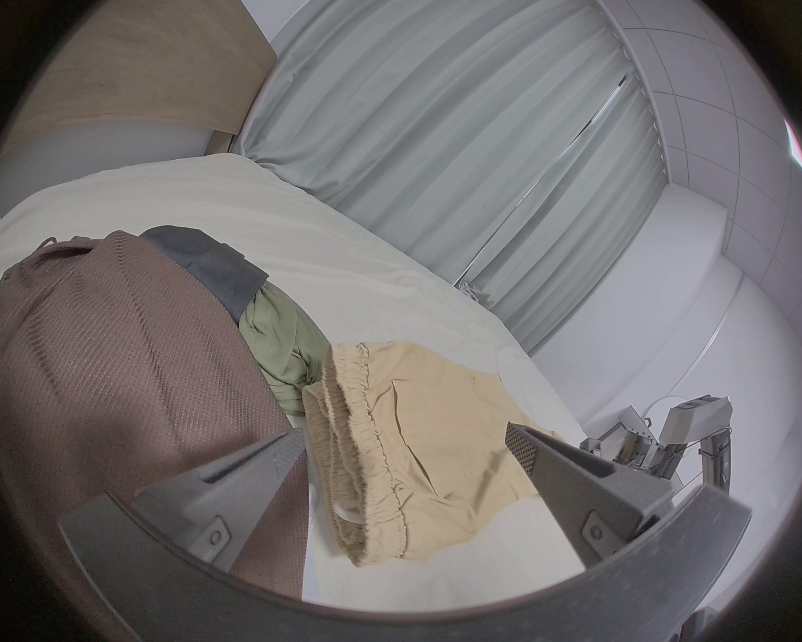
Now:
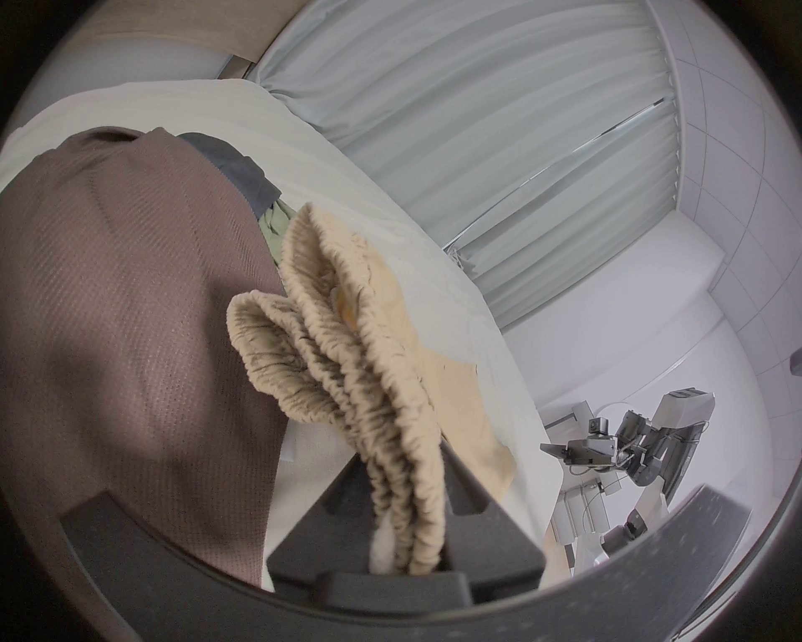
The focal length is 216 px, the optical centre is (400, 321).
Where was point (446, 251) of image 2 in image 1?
[458, 286]
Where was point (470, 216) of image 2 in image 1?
[474, 247]
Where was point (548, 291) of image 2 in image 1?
[568, 303]
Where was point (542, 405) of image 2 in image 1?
[588, 420]
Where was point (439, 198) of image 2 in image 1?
[440, 236]
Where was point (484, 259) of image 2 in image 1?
[497, 286]
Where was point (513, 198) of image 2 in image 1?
[513, 219]
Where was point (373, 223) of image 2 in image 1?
[378, 281]
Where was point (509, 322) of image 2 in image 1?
[536, 343]
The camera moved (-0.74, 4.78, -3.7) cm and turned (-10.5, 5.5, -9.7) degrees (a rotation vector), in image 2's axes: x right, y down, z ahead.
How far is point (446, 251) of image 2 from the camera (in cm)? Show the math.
Same point in image 1: (458, 286)
Lens distortion: small
Without the rotation = (458, 286) rotated by (10.5, -5.5, 9.7) degrees = (447, 254)
Disparity in y = 254 - 251 = 3 px, too small to triangulate
Depth ≈ 144.0 cm
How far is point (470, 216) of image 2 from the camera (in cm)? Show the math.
Same point in image 1: (474, 247)
Lens distortion: too large to triangulate
Depth ≈ 123.5 cm
